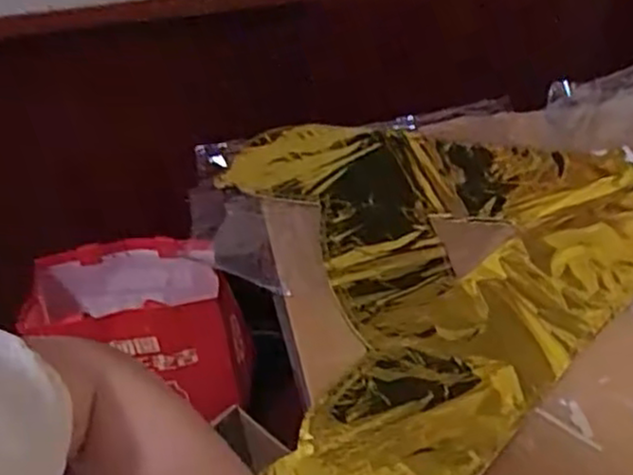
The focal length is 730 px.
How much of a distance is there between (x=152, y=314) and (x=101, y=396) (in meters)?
0.643

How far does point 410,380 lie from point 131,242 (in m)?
0.733

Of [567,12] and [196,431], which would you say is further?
[567,12]

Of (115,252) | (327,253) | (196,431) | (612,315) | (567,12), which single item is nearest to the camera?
(196,431)

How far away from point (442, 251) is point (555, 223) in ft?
0.334

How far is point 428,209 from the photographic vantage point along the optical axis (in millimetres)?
622

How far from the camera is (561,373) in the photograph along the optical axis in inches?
19.42

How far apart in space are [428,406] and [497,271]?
13.3 centimetres

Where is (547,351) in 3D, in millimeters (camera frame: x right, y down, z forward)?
(163, 80, 506)

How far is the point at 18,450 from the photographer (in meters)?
0.316

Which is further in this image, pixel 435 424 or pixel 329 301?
pixel 329 301

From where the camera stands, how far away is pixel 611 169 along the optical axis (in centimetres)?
64.1

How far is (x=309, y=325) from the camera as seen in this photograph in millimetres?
537

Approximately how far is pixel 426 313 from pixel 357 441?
0.118 meters

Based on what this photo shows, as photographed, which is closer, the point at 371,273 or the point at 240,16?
the point at 371,273

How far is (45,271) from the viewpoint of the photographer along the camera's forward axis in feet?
3.801

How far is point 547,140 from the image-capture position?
677mm

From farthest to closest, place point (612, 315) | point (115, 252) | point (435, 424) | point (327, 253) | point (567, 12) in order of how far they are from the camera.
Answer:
point (115, 252)
point (567, 12)
point (327, 253)
point (612, 315)
point (435, 424)

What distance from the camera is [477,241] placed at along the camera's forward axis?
583 millimetres

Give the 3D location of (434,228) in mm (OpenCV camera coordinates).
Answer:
(97, -8, 600)

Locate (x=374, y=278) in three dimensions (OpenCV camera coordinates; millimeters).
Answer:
(45, 32, 567)

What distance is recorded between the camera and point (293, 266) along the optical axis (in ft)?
1.854

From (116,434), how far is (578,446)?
0.287 meters
